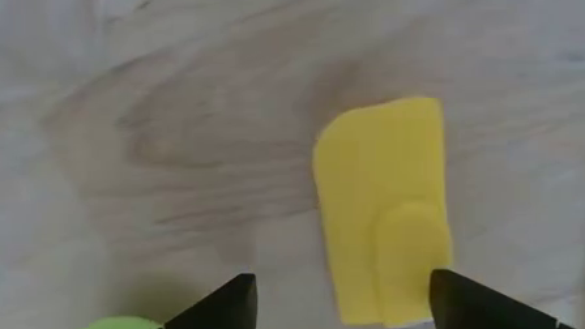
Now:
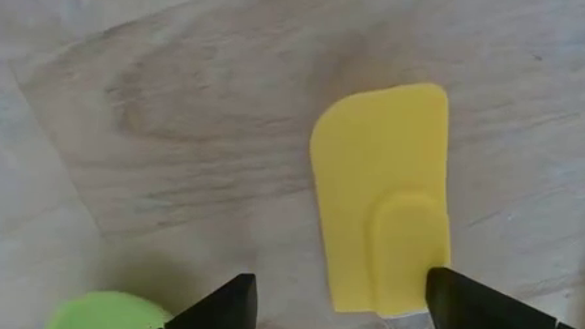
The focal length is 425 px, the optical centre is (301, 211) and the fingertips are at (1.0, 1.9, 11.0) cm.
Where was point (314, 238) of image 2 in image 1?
[319, 254]
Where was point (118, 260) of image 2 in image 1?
[131, 286]
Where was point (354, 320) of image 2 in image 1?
out of view
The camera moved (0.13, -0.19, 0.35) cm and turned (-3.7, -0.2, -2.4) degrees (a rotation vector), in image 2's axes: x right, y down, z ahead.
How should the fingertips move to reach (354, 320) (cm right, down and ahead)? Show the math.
Same point in image 1: out of view, so can't triangulate
Depth by eye ≈ 9.9 cm
Right of the camera = (x - centre x) · depth / focal length = (354 - 301) · 9.9 / 425 = 1.2 cm
Down from the camera = (y - centre y) · depth / focal length = (320 - 211) · 9.9 / 425 = 2.5 cm
From the fingertips = (right, down, depth) - fingertips = (1.2, 2.5, 9.9) - (1.0, 1.9, 11.0) = (0.2, 0.6, -1.1) cm
Is that point where the fingertips would close? yes
